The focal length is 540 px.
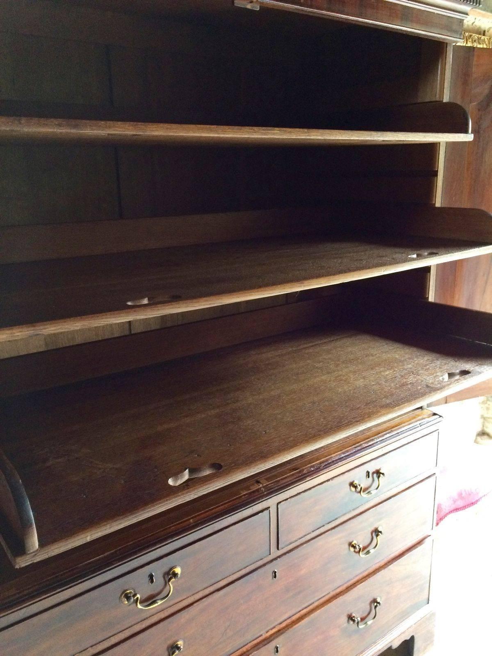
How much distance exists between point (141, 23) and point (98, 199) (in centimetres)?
41

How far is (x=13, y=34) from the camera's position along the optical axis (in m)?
1.10

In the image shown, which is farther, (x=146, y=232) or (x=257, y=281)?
(x=146, y=232)

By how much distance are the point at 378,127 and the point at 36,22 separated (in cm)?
88

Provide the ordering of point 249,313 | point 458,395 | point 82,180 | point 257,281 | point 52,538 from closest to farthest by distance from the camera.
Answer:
point 52,538 < point 257,281 < point 82,180 < point 249,313 < point 458,395

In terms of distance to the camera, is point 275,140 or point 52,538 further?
point 275,140

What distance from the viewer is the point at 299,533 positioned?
1.21 m

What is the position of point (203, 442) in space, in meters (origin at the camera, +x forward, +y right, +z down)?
(1.02, -0.08, 0.22)

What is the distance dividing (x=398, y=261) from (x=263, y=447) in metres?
0.52

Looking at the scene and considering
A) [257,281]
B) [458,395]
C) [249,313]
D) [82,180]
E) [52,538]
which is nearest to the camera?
[52,538]

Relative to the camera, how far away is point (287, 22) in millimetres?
1244

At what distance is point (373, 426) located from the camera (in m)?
1.35

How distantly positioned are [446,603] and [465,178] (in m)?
1.47

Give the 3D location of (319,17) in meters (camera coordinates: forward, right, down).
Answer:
(1.05, 0.14, -0.61)

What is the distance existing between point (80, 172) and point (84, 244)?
0.17 m

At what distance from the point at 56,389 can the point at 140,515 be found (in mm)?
540

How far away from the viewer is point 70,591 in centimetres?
90

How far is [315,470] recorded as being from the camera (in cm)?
121

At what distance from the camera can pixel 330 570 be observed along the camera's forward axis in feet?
4.30

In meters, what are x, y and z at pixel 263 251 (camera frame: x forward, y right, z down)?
(1.33, 0.04, -0.19)

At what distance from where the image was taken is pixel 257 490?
1123mm

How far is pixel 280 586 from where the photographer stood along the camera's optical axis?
1.21m
